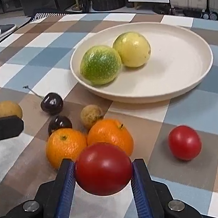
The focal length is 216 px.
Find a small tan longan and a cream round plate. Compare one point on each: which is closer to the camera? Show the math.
Small tan longan: pixel (91, 115), depth ≈ 23.9 cm
Cream round plate: pixel (184, 59), depth ≈ 31.8 cm
Comparison: 23.9 < 31.8
Closer: small tan longan
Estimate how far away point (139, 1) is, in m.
1.78
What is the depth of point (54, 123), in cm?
23.8
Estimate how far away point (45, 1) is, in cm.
209.4
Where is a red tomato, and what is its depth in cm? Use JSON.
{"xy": [184, 142], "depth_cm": 19.1}
